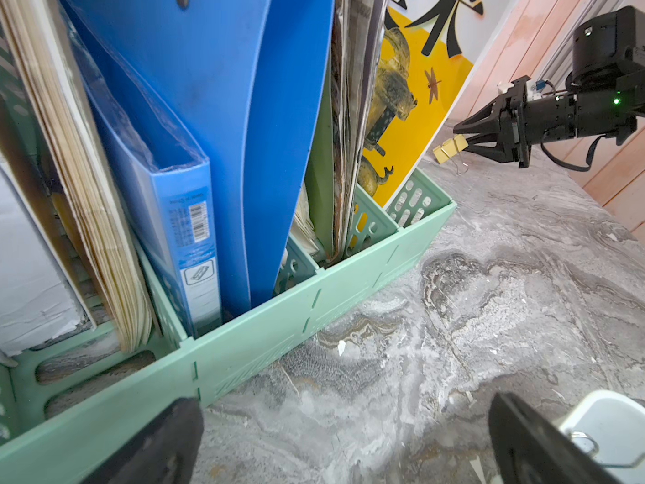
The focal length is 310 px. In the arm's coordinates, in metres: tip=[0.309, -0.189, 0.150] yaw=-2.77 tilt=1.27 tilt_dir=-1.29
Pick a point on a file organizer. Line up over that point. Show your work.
File organizer: pixel (47, 455)
Where the gripper would land: (283, 482)
Error right in the image ≈ -0.100 m
Error up in the image ≈ -0.005 m (measured parallel to the ground, though from here the point appears above the landing spot)
Image right, in the arm's axes = (cos(yaw), sin(yaw)) = (cos(-2.77), sin(-2.77)) = (-0.932, -0.363)
Image up, in the arm's axes = (-sin(yaw), cos(yaw)) = (0.363, -0.932)
Move = error right * image right + error up * image up = -0.100 * (-0.932, -0.363) + (-0.005) * (0.363, -0.932) = (0.091, 0.041) m
Target = tip + move = (0.309, -0.189) + (0.091, 0.041) = (0.400, -0.148) m
Length of the move = sqrt(0.091^2 + 0.041^2) = 0.100 m
Lined up to begin with (within 0.02 m)? 0.100 >= 0.02, so no
